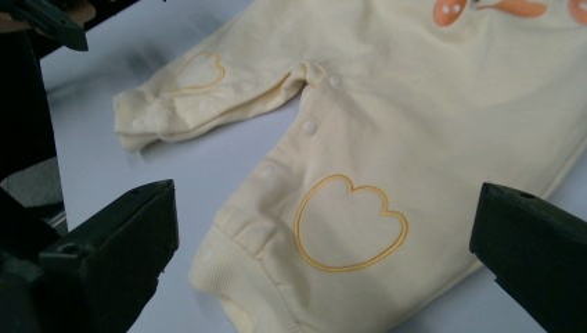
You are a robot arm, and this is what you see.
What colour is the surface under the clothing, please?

The surface is a pale bluish white.

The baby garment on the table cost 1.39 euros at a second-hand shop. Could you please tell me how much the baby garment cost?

The baby garment cost 1.39 euros.

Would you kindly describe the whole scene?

A cream baby garment with snap fasteners and stitched outline patches on its legs is spread out on a pale table. Part of an orange print shows near the top right. Dark gripper jaws reach in from the left and right edges, and there is another dark object in the top left corner.

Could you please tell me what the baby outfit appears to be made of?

Soft knitted fabric, likely cotton

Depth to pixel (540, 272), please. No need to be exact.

Roughly 7 cm

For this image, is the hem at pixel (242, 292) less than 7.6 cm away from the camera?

No

